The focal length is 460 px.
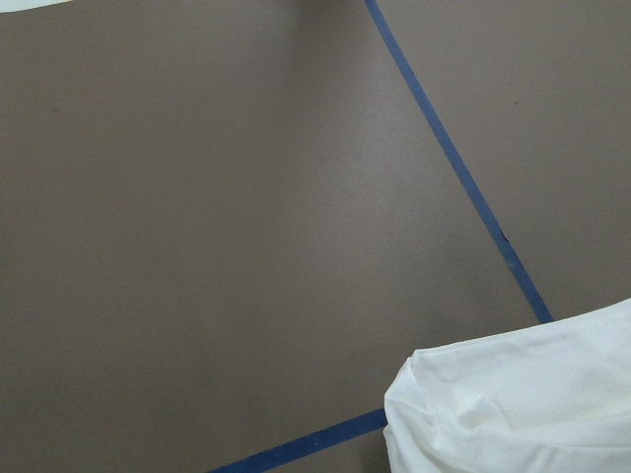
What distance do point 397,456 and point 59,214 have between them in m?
0.268

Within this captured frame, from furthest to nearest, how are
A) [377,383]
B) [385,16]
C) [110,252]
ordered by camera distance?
[385,16] > [110,252] > [377,383]

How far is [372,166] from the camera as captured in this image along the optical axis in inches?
13.45

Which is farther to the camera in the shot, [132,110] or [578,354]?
[132,110]

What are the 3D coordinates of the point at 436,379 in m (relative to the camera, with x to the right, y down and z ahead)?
(0.072, 0.084, 0.273)

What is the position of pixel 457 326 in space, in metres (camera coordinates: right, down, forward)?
(0.091, 0.056, 0.294)

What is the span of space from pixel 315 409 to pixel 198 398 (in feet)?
0.225

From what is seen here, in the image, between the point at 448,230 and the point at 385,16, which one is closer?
the point at 448,230

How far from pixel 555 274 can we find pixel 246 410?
8.73 inches

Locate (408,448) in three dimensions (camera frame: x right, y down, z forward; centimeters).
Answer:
(5.2, 11.7, 25.6)

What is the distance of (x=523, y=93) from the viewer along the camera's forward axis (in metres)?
0.378

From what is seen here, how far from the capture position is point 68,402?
26.6 centimetres

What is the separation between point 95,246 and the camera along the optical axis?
1.004ft

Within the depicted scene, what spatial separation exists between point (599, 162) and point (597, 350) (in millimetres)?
151

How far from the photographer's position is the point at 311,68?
1.241 ft

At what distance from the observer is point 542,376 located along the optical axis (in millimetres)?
278

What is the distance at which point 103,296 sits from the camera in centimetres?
29.2

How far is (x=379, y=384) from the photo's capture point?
277mm

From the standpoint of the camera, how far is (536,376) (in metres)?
0.278

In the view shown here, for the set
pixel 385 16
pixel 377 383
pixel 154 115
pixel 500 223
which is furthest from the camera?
pixel 385 16

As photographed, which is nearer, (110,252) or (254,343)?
(254,343)

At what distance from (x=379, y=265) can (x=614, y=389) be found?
0.160 meters

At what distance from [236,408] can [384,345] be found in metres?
0.097
